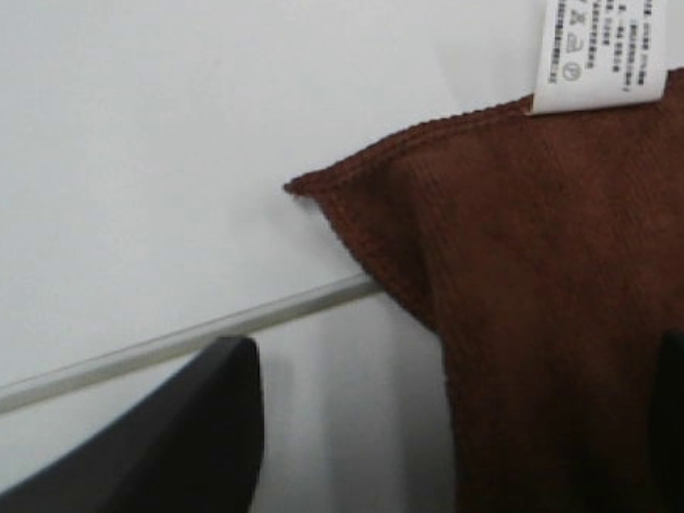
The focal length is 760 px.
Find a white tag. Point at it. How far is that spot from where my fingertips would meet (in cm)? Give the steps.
Where the fingertips would meet: at (454, 390), depth: about 12.1 cm
White tag: at (597, 45), depth: about 16.2 cm
Forward = object depth - fingertip depth = 16.2 - 12.1 = 4.1 cm
Right of the fingertips: about 3.0 cm
Down from the fingertips: about -6.2 cm
Distance = sqrt(forward^2 + right^2 + down^2) = sqrt(4.1^2 + 3.0^2 + (-6.2)^2) = 8.0 cm
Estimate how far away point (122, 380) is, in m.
0.138
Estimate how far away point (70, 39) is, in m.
0.187
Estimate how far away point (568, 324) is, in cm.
13.9
